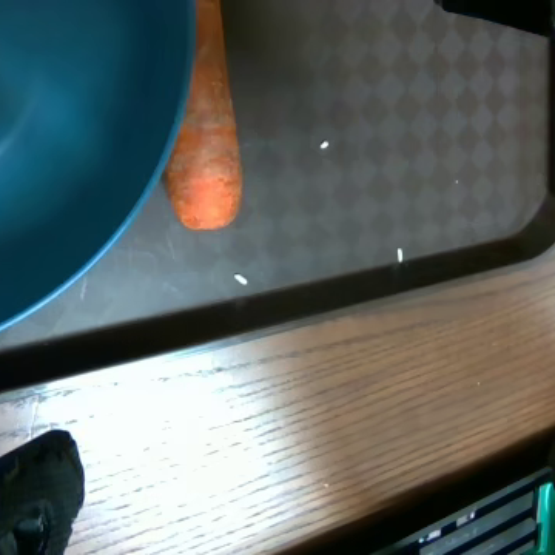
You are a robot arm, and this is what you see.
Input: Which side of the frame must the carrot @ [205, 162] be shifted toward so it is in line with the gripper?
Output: right
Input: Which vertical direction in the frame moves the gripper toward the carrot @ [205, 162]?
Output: up
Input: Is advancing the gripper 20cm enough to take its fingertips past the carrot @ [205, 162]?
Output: Yes
